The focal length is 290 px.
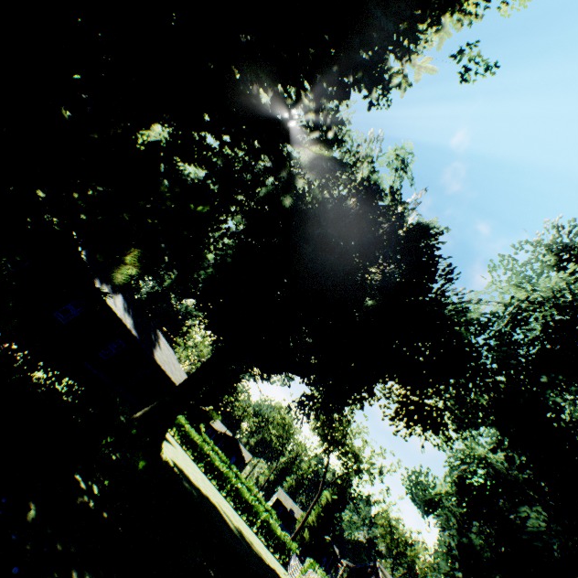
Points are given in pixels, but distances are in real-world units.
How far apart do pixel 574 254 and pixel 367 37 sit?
23.6 metres

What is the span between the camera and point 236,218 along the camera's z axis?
19644mm

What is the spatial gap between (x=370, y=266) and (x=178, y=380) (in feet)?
73.1

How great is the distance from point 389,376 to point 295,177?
73.7 feet

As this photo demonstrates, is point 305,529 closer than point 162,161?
No

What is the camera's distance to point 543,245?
22.3m

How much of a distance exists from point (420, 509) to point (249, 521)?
16.8 meters

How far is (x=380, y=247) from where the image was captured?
21.4m

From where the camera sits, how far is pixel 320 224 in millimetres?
20425

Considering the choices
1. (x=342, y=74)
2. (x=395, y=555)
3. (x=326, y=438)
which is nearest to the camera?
(x=342, y=74)

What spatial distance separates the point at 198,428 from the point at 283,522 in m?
48.9

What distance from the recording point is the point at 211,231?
78.0 feet

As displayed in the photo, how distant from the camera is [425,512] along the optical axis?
2874 cm

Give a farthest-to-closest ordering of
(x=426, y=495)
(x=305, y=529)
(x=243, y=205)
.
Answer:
(x=305, y=529) → (x=426, y=495) → (x=243, y=205)

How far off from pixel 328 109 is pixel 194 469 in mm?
30187

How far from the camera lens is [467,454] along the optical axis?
26.4 metres

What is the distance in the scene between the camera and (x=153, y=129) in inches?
548

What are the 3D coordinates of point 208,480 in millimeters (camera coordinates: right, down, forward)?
(-8082, 19283, 29564)

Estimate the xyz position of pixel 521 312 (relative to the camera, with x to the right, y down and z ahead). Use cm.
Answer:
(1590, 157, 1996)

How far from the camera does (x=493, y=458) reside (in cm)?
2563

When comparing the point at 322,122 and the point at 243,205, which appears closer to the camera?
the point at 243,205

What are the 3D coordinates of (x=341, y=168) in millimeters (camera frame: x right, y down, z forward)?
(802, -1844, 4468)
